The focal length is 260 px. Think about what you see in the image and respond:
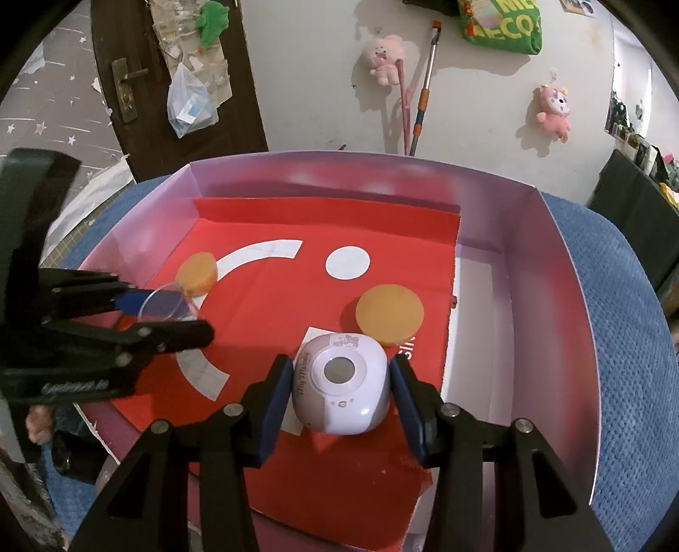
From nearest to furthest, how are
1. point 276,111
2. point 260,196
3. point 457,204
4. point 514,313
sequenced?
point 514,313 → point 457,204 → point 260,196 → point 276,111

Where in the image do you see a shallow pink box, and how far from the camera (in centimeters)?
[547,263], 10.9 centimeters

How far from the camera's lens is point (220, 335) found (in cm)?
16.2

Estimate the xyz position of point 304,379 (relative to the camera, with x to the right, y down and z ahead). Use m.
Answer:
(-0.016, 0.037, 0.109)

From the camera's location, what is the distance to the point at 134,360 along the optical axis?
0.084 metres

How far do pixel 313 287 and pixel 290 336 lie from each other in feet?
0.131

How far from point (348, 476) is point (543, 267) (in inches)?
5.97

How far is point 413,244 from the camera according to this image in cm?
18.8

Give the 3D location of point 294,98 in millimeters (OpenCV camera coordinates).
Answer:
(-226, -977, 1013)

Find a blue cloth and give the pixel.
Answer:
(627, 340)

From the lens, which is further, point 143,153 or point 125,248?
point 143,153

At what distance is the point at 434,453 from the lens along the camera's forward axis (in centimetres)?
6.2

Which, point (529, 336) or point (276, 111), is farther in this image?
point (276, 111)

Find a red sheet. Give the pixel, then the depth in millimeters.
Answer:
(272, 323), 165 millimeters

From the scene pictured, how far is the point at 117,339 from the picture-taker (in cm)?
8.9

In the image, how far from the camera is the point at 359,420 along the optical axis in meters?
0.100

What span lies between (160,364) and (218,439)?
0.422 feet

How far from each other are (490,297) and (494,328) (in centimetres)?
2.6

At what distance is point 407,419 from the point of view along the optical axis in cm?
8.4

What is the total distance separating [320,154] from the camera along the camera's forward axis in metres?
0.175
